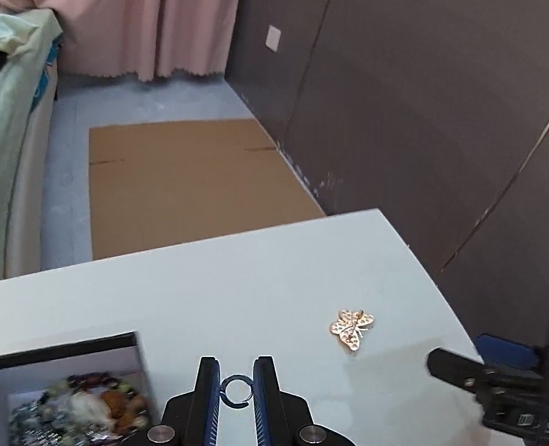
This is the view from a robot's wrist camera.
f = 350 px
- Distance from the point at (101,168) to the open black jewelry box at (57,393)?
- ~96.3cm
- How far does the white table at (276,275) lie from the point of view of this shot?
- ~28.8cm
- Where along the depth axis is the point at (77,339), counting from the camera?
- ~20.1cm
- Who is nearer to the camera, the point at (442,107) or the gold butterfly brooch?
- the gold butterfly brooch
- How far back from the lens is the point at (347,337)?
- ~26.0cm
